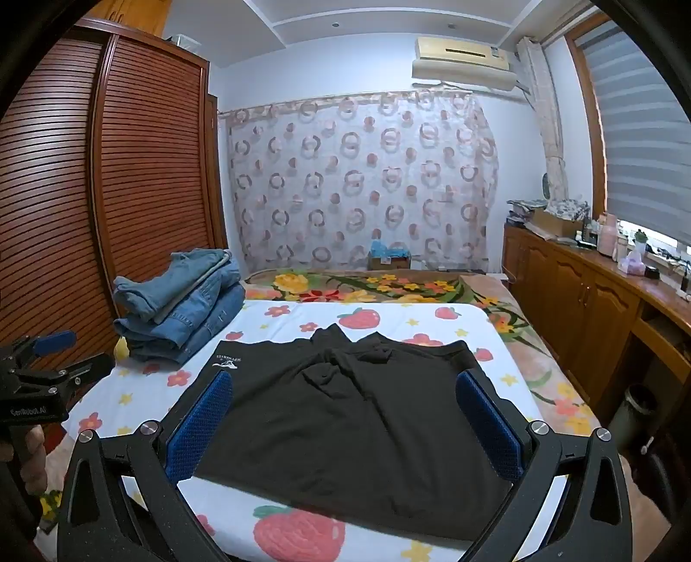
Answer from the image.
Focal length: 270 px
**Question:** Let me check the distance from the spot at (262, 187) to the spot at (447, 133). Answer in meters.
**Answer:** It's about 1.58 metres.

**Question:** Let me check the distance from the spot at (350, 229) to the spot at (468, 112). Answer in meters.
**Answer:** It's about 1.41 metres.

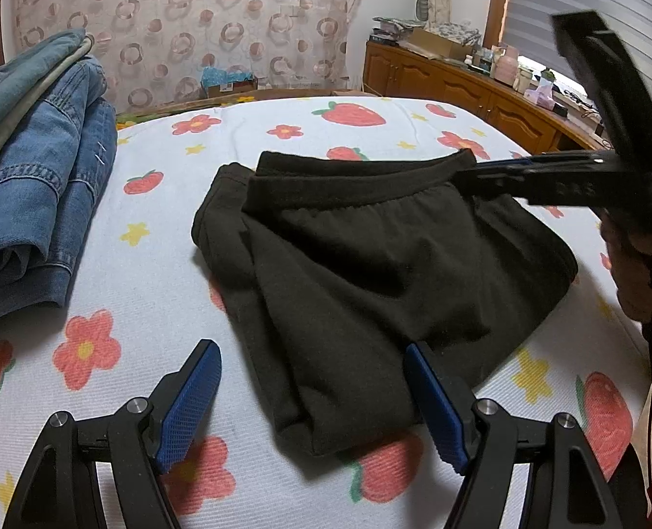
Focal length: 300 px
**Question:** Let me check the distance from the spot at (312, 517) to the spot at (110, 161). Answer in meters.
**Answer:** It's about 0.28 metres.

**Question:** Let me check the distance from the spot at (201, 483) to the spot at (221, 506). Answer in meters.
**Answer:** It's about 0.01 metres.

